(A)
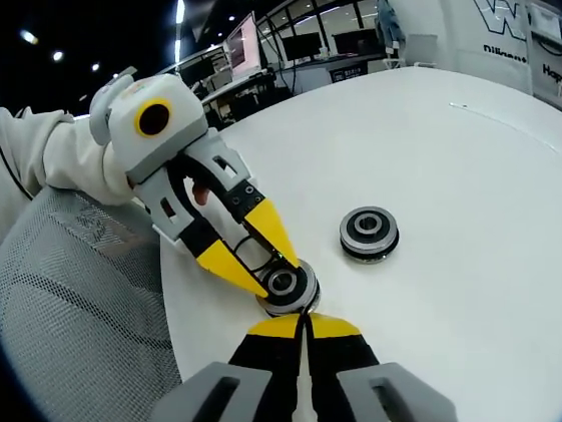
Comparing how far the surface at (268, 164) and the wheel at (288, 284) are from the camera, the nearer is the wheel at (288, 284).
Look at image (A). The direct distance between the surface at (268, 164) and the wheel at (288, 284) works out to 208 mm.
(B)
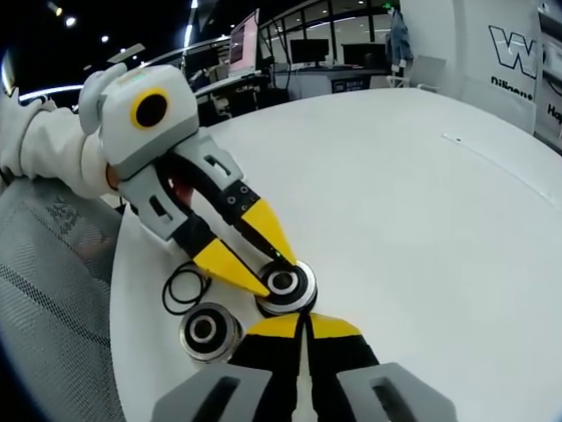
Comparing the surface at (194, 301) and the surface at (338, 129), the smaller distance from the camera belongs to the surface at (194, 301).
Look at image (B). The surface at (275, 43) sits 3440 mm from the camera.
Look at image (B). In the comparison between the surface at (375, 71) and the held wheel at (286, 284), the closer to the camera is the held wheel at (286, 284).
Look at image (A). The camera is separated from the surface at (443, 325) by 84 mm.
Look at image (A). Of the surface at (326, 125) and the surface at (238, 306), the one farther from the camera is the surface at (326, 125).
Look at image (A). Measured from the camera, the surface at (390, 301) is 111 mm away.
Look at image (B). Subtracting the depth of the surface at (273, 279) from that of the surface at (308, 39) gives 1838 mm.
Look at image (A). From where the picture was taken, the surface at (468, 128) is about 213 mm away.
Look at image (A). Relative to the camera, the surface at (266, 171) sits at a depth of 288 mm.
